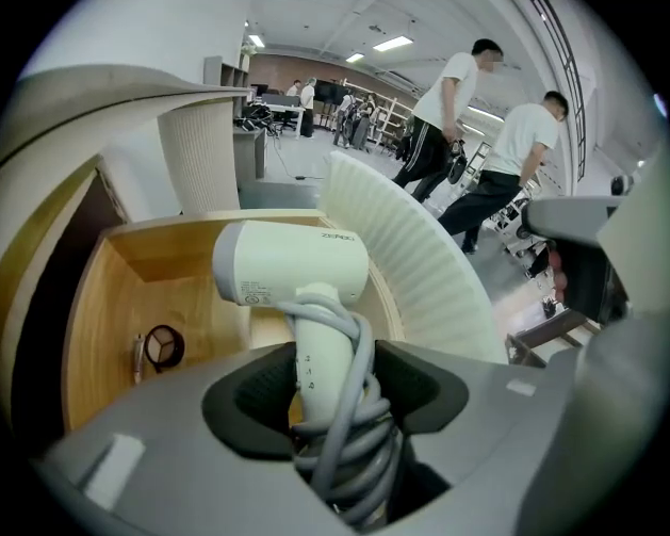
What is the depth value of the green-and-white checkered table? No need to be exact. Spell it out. Can't see any green-and-white checkered table
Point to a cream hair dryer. (292, 266)
